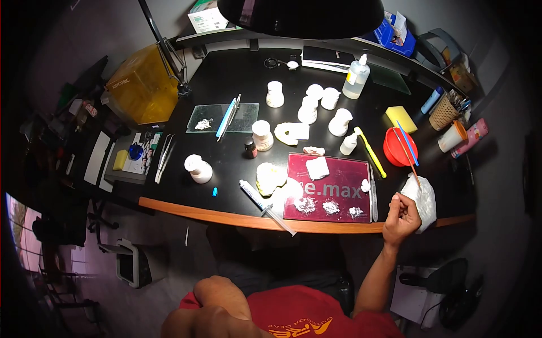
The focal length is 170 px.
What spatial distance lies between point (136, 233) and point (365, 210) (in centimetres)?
138.5

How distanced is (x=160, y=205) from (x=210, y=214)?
130 mm

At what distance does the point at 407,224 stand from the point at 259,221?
0.30 m

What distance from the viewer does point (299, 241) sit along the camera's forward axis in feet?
1.82

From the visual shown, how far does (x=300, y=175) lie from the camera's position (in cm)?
37.2

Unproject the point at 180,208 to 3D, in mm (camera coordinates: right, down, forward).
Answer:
(-204, 76, 348)

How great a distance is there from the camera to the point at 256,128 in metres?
0.35

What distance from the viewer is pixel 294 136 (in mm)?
408

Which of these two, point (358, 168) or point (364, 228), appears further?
point (358, 168)

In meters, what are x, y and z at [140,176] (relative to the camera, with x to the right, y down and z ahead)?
(-0.574, 0.009, 0.598)

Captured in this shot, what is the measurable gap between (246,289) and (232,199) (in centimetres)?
33.3

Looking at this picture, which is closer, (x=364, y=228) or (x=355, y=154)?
(x=364, y=228)

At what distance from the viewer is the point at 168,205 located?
0.35 m

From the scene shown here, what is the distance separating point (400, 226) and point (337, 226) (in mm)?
137

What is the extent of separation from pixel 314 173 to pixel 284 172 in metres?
0.07

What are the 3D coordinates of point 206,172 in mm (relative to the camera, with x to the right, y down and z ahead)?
(-143, -5, 365)

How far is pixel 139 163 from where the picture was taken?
60.8 centimetres

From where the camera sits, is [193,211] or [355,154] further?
[355,154]

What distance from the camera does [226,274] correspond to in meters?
0.49

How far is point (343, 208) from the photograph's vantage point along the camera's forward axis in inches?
13.22

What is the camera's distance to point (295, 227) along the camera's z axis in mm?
327
